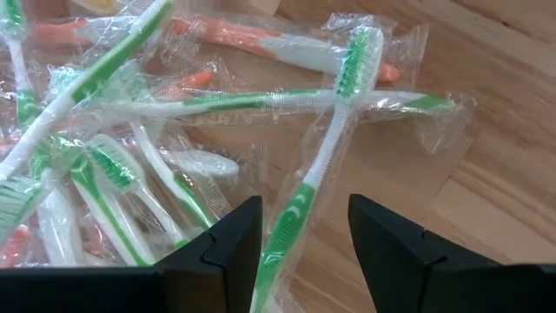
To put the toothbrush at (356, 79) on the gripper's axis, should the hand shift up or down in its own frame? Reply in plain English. In the end effector's frame, the vertical direction toward the toothbrush at (356, 79) is up.
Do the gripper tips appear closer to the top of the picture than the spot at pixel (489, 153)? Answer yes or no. No.
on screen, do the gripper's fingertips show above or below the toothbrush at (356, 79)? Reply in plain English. In the image, the gripper's fingertips are below the toothbrush at (356, 79).
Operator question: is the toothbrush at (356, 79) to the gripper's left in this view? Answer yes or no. No.
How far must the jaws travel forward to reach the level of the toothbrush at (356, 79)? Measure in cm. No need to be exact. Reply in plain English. Projected onto the approach axis, the distance from the fingertips to the toothbrush at (356, 79) comes to 3 cm.
